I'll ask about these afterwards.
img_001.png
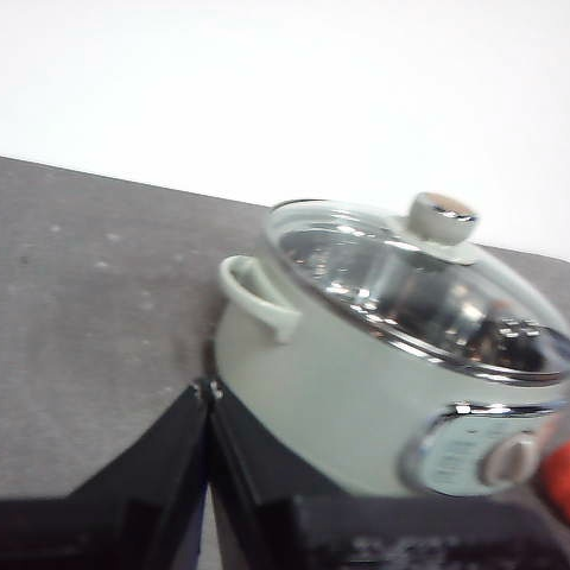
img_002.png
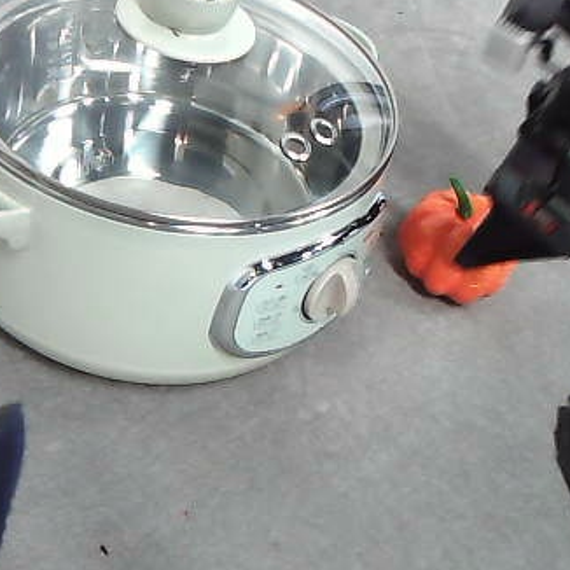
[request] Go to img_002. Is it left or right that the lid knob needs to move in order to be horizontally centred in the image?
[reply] right
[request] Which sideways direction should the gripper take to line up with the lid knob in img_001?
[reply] right
